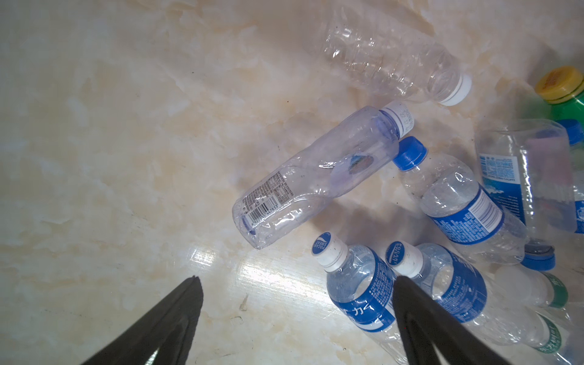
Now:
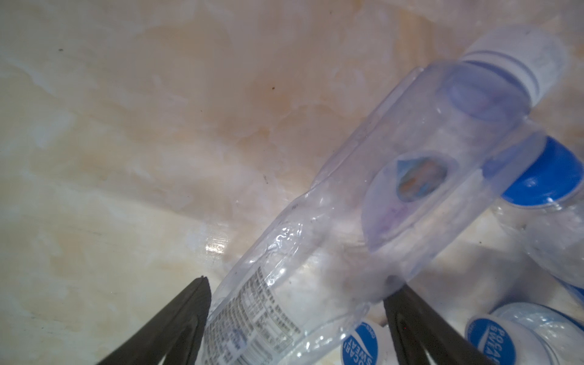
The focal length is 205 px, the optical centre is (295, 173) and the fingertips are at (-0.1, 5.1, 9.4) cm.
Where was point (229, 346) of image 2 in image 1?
[258, 199]
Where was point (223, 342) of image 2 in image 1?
[255, 198]
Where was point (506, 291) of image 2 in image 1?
[416, 239]
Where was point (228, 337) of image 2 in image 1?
[258, 196]
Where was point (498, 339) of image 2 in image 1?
[399, 248]
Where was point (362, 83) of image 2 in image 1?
[331, 105]
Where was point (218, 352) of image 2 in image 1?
[252, 202]
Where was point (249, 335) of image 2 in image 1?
[269, 194]
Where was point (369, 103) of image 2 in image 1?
[333, 114]
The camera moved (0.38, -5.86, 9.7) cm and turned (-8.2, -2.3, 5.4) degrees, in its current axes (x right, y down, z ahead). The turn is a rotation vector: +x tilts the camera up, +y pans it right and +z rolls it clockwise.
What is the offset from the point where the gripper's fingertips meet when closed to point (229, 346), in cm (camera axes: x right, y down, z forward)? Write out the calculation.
In image 1: (258, 199)
Lens distortion: small
Without the rotation = (258, 199) rotated by (8.2, 2.3, -5.4) degrees = (268, 172)
Shift in y = 172 - 346 = -174 px
Pixels from centre = 172 - 173 = -1 px
Depth = (focal length × move down - pixels from centre × move ahead) / shift = (205 × (-5.86) - (-1) × 9.7) / (-174) = (-1201.3 - (-9.7)) / (-174) = -1191.6 / (-174) = 6.8 cm
Right of the camera ≈ -2.2 cm
Down from the camera ≈ 5.4 cm
From the fingertips = (right, down, depth) - fingertips = (-2.2, 5.4, 6.8) - (-0.1, 5.1, 9.4) = (-2.1, 0.3, -2.6) cm
Would the fingertips close on that exact spot? maybe
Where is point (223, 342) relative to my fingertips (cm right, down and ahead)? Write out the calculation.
In image 1: (255, 198)
Lens distortion: small
Without the rotation = (255, 198) rotated by (8.2, 2.3, -5.4) degrees = (265, 172)
Shift in y = 172 - 342 = -170 px
Pixels from centre = 172 - 173 = -1 px
Depth = (focal length × move down - pixels from centre × move ahead) / shift = (205 × (-5.86) - (-1) × 9.7) / (-170) = (-1201.3 - (-9.7)) / (-170) = -1191.6 / (-170) = 7.0 cm
Right of the camera ≈ -2.5 cm
Down from the camera ≈ 5.4 cm
From the fingertips = (right, down, depth) - fingertips = (-2.5, 5.4, 7.0) - (-0.1, 5.1, 9.4) = (-2.4, 0.3, -2.4) cm
Would the fingertips close on that exact spot? maybe
